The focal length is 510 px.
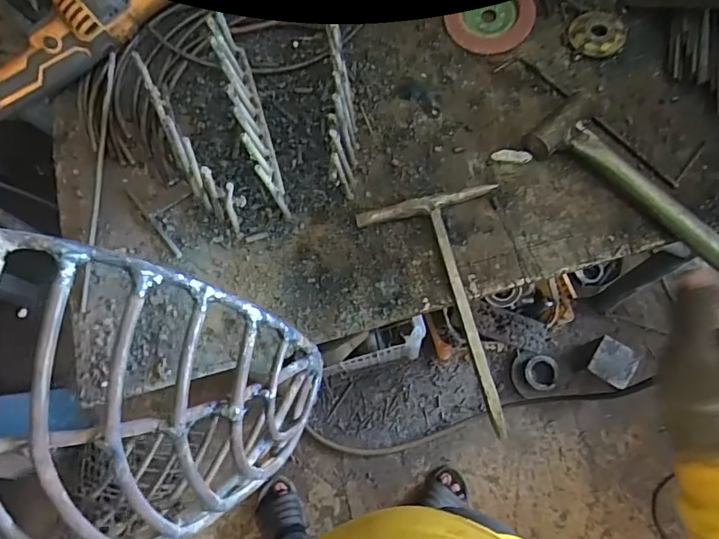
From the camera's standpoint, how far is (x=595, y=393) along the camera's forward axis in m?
1.13

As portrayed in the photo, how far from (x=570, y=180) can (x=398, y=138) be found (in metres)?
0.17

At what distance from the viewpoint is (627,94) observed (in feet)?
1.61

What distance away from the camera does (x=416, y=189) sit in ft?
1.58

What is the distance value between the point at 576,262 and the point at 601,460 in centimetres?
94.5

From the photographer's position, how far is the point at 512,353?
1.23 metres

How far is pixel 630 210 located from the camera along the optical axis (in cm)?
45.2

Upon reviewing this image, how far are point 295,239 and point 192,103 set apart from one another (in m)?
0.18

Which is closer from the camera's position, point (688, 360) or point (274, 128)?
point (688, 360)

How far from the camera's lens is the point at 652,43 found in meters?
0.50

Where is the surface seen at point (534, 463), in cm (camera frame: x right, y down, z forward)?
(42.2, 46.8, 118.9)

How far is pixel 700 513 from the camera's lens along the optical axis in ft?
1.04

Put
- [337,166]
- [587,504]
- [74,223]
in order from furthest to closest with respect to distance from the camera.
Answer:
[587,504] → [74,223] → [337,166]

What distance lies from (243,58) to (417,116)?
170 mm

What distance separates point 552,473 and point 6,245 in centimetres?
126.2

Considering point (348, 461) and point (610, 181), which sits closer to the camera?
point (610, 181)

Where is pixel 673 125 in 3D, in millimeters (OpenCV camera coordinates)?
(300, -137, 476)

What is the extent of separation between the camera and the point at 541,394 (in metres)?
1.21

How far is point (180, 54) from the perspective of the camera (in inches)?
21.12

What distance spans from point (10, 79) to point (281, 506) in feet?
3.27

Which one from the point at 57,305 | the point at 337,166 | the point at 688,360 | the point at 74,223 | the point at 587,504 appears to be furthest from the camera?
the point at 587,504

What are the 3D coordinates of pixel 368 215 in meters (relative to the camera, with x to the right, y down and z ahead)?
(0.009, -0.048, 0.459)

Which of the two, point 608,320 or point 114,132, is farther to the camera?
point 608,320
